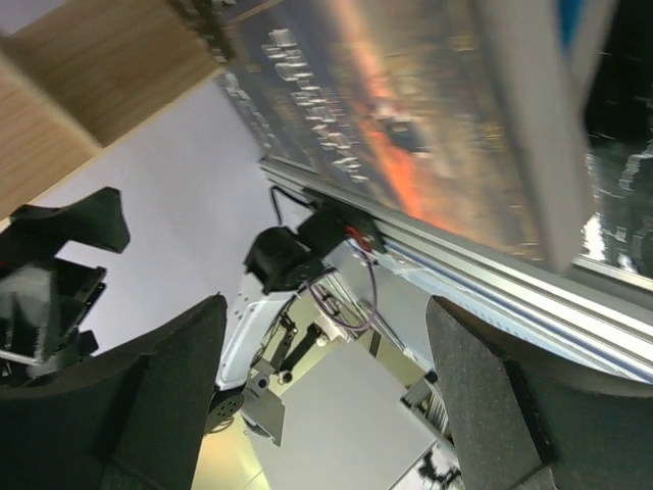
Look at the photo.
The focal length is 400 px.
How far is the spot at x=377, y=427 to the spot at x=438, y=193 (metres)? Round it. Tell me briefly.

Best guess: 2.56 metres.

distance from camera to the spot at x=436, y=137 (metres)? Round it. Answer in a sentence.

That's 0.17 metres.

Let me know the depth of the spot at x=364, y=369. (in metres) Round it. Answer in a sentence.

The camera is 2.82 metres from the spot at x=364, y=369.

